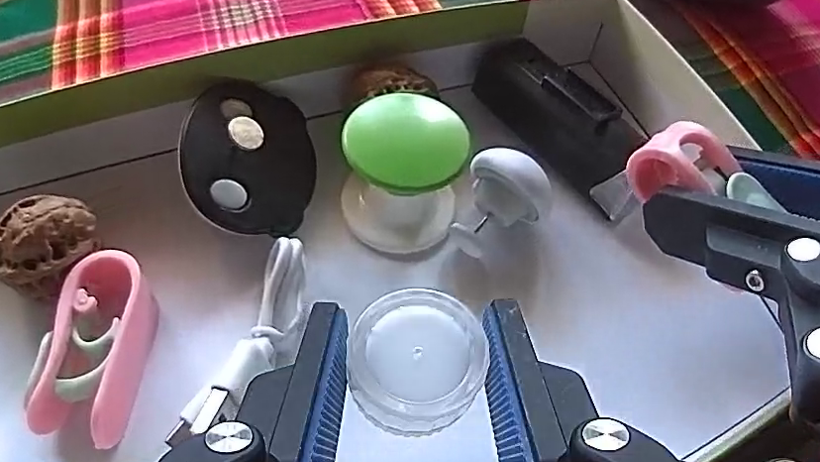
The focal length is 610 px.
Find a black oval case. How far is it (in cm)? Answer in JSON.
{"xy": [250, 167], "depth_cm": 15.7}
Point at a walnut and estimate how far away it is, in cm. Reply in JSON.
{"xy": [41, 234], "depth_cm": 13.1}
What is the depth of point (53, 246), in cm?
13.5
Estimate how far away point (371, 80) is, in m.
0.177
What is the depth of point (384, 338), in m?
0.110
